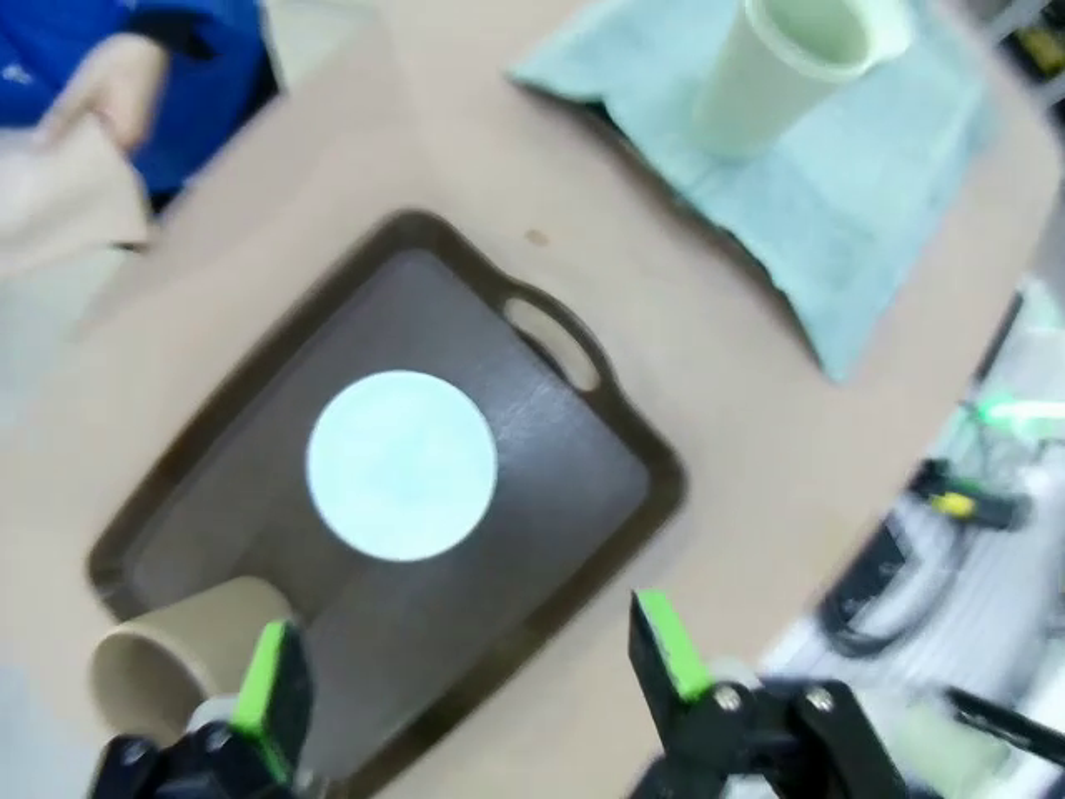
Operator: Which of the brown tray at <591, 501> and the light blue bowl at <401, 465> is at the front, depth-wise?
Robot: The light blue bowl
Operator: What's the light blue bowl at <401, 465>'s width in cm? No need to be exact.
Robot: About 12 cm
